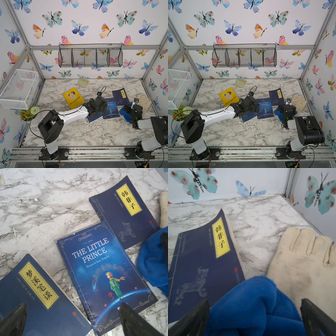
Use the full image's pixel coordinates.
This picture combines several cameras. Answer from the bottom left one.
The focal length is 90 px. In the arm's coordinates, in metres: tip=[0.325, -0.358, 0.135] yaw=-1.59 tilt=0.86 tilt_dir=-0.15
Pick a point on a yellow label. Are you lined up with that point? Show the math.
Yellow label: at (39, 285)
Where the gripper would land if lowered vertically: (63, 300)
Error right in the picture: about -0.048 m
Error up in the picture: about 0.024 m
Picture right, in the arm's axes = (cos(yaw), sin(yaw)) = (cos(-1.59), sin(-1.59)) = (-0.019, -1.000)
Picture up, in the arm's axes = (-sin(yaw), cos(yaw)) = (1.000, -0.019)
Move = error right * picture right + error up * picture up = -0.048 * (-0.019, -1.000) + 0.024 * (1.000, -0.019) = (0.025, 0.048) m
New position = tip + move = (0.325, -0.358) + (0.025, 0.048) = (0.350, -0.310) m
Distance to move = sqrt(0.025^2 + 0.048^2) = 0.054 m
Lined up (within 0.02 m)? 0.054 >= 0.02, so no
